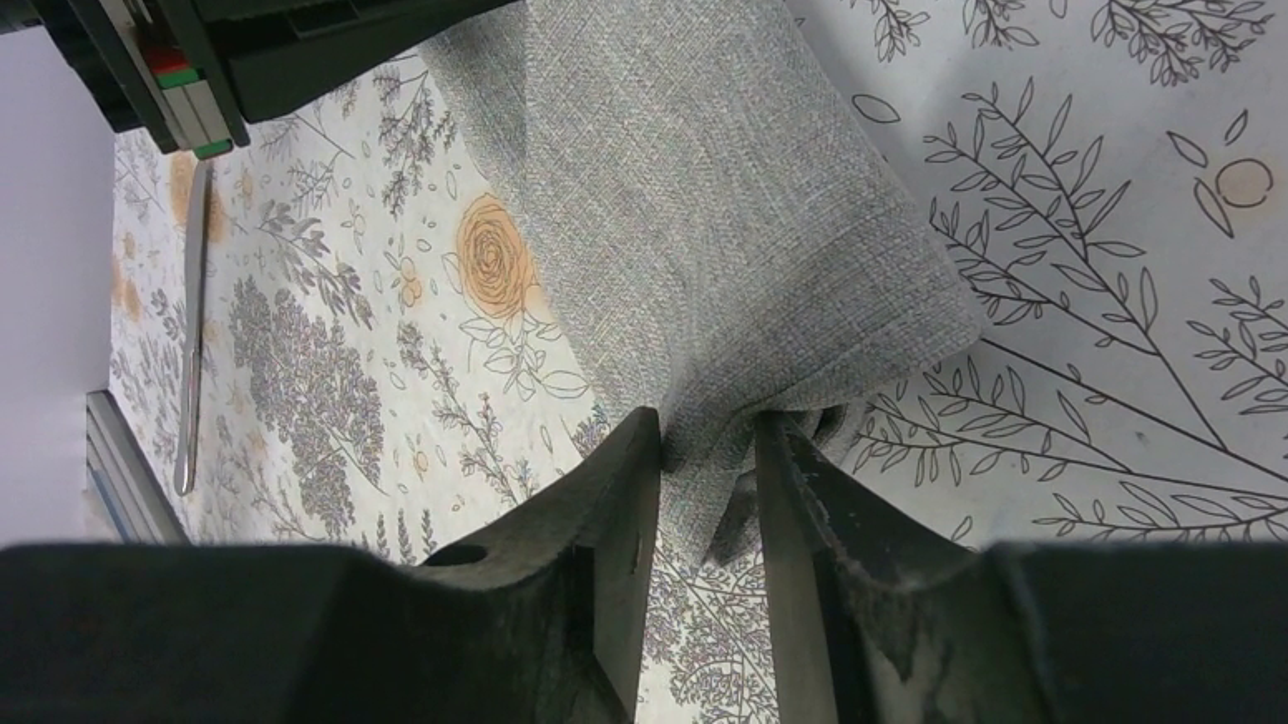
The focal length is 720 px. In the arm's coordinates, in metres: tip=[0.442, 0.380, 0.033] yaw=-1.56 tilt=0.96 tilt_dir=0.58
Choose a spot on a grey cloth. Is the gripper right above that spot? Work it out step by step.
Grey cloth: pixel (754, 284)
Where the gripper would land: (711, 420)
Gap right in the image ≈ 0.010 m
Gap up in the image ≈ 0.029 m
Image right, in the arm's axes = (cos(yaw), sin(yaw)) = (cos(-1.56), sin(-1.56)) = (0.011, -1.000)
Image up, in the arm's axes = (-sin(yaw), cos(yaw)) = (1.000, 0.011)
Move = gap right × image right + gap up × image up = 0.010 × (0.011, -1.000) + 0.029 × (1.000, 0.011) = (0.029, -0.010) m
Target = tip + move = (0.442, 0.380) + (0.029, -0.010) = (0.471, 0.370) m
Distance to move = √(0.029² + (-0.010)²) = 0.031 m
Lined up (within 0.02 m)? 0.031 ≥ 0.02, so no
